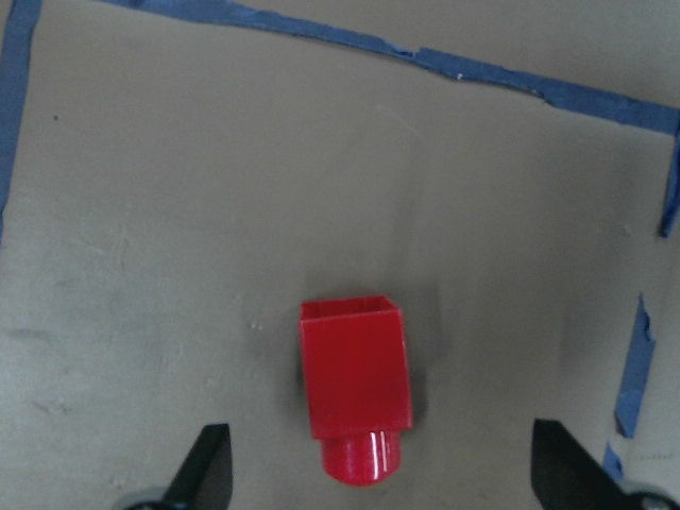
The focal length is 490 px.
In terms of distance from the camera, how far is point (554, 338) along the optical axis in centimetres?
18.4

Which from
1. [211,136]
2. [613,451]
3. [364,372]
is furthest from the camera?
[613,451]

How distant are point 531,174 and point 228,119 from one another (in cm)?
10.9

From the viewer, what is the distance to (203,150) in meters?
0.170

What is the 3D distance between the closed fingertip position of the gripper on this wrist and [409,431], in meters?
0.027

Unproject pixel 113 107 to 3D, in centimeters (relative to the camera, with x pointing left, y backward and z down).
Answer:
(7.7, -16.6, -5.0)

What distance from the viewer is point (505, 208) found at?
179mm

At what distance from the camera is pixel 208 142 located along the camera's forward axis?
0.170 metres

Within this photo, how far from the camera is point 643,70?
17.9 cm

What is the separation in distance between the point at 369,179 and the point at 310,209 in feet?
0.077

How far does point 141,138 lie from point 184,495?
11.4cm

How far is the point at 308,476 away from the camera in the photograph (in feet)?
0.595

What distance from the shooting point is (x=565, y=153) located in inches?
7.06

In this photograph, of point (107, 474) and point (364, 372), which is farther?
point (107, 474)

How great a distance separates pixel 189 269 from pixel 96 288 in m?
0.032

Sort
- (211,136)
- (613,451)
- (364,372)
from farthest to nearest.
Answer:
(613,451), (211,136), (364,372)

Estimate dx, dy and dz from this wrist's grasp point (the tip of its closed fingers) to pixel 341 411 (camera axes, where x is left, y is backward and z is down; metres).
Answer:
(0.012, 0.014, -0.011)

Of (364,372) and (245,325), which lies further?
(245,325)

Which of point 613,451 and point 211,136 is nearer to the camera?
point 211,136

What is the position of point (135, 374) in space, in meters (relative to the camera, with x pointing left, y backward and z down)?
(0.073, -0.174, 0.042)

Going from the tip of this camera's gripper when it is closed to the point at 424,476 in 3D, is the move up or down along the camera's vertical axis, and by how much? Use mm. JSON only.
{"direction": "down", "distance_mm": 25}

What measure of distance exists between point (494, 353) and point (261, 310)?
0.285 feet

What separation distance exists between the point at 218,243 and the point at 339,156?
0.052 metres

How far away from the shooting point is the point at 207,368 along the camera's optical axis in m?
0.175

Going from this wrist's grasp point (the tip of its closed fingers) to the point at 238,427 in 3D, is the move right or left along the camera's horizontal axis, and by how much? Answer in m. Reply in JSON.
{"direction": "left", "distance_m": 0.049}

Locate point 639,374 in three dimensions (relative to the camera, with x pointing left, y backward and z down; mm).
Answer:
(-113, -188, 46)

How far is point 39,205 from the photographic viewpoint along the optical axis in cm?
16.7
